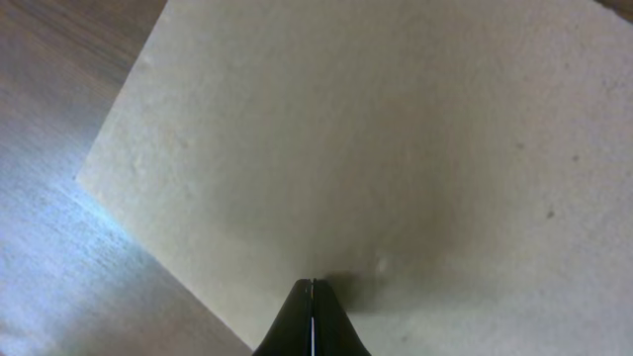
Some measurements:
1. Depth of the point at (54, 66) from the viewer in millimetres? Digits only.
247
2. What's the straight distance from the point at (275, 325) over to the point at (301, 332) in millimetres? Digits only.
6
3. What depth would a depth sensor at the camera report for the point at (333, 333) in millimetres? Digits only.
62
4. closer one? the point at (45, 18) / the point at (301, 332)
point at (301, 332)
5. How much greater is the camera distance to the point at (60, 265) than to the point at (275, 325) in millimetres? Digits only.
197
